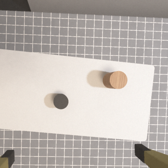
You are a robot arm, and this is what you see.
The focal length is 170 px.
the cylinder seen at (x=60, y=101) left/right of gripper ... left
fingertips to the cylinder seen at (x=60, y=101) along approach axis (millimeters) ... 279
